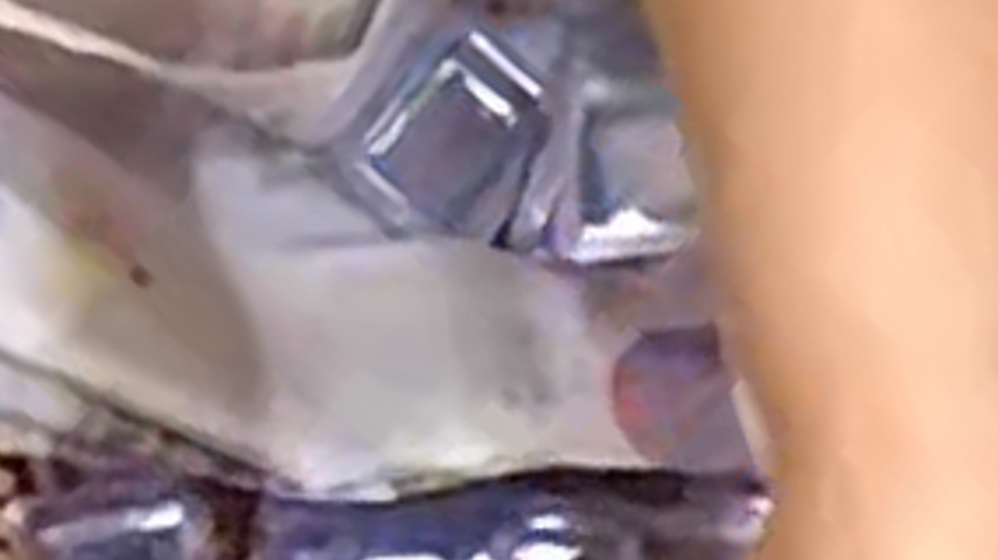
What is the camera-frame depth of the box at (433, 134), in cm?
83.4
